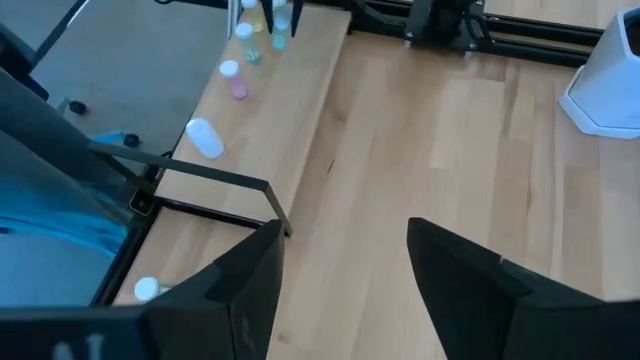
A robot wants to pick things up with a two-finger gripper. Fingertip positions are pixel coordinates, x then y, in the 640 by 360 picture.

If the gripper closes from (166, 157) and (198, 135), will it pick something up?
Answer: No

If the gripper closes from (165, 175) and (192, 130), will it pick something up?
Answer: No

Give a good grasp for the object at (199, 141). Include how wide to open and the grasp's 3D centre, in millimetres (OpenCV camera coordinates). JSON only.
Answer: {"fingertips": [[189, 149], [221, 127]], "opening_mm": 53, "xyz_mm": [-158, -54, 447]}

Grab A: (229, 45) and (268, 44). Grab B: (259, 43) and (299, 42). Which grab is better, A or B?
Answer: A

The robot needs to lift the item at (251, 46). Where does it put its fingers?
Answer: [[234, 48], [262, 40]]

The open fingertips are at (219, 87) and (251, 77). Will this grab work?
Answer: Yes

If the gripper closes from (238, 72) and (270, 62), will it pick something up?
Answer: No

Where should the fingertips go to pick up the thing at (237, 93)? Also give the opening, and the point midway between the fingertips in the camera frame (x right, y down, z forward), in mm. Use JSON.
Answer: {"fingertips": [[220, 87], [249, 75]], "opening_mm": 47, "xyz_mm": [-127, -144, 485]}

